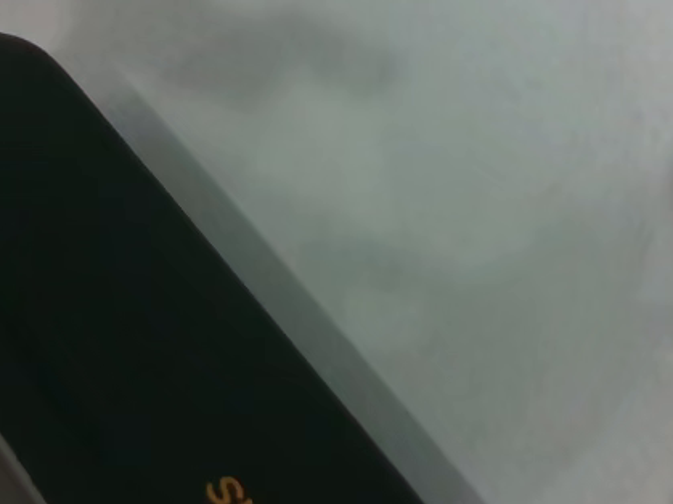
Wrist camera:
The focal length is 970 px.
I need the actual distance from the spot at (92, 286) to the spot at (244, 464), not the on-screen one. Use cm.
4.5

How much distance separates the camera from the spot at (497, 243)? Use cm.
23.0

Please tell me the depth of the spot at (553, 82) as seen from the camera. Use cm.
23.7

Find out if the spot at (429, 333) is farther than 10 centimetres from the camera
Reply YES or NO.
YES

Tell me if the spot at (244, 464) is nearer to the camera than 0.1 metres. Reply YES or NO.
NO

